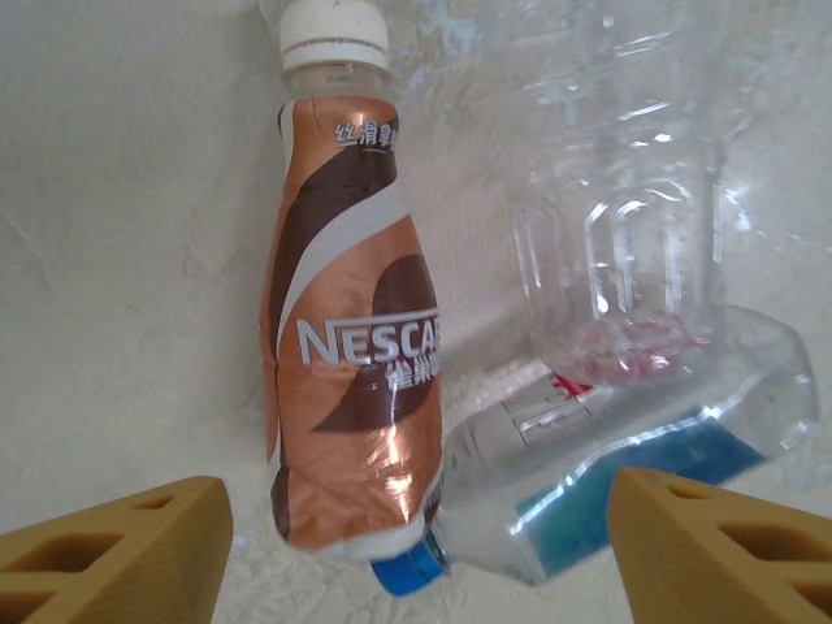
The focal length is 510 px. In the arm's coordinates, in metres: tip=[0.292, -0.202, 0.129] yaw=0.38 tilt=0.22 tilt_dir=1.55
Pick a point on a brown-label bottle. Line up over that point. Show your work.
Brown-label bottle: pixel (347, 317)
Where the gripper would land: (398, 383)
Error right in the picture ~ -0.014 m
Error up in the picture ~ 0.019 m
Picture right, in the arm's axes = (cos(yaw), sin(yaw)) = (cos(0.38), sin(0.38)) = (0.929, 0.371)
Picture up, in the arm's axes = (-sin(yaw), cos(yaw)) = (-0.371, 0.929)
Move = error right * picture right + error up * picture up = -0.014 * (0.929, 0.371) + 0.019 * (-0.371, 0.929) = (-0.020, 0.012) m
Goal = tip + move = (0.292, -0.202) + (-0.020, 0.012) = (0.272, -0.190) m
Distance to move = sqrt((-0.020)**2 + 0.012**2) = 0.023 m
Lined up before the move (within 0.02 m)? 0.023 >= 0.02, so no
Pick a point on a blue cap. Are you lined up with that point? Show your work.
Blue cap: pixel (403, 575)
Where the gripper would land: (398, 383)
Error right in the picture ~ 0.002 m
Error up in the picture ~ -0.081 m
Picture right, in the arm's axes = (cos(yaw), sin(yaw)) = (cos(0.38), sin(0.38)) = (0.929, 0.371)
Picture up, in the arm's axes = (-sin(yaw), cos(yaw)) = (-0.371, 0.929)
Move = error right * picture right + error up * picture up = 0.002 * (0.929, 0.371) + (-0.081) * (-0.371, 0.929) = (0.032, -0.075) m
Goal = tip + move = (0.292, -0.202) + (0.032, -0.075) = (0.324, -0.277) m
Distance to move = sqrt(0.032**2 + (-0.075)**2) = 0.082 m
Lined up (within 0.02 m)? 0.082 >= 0.02, so no
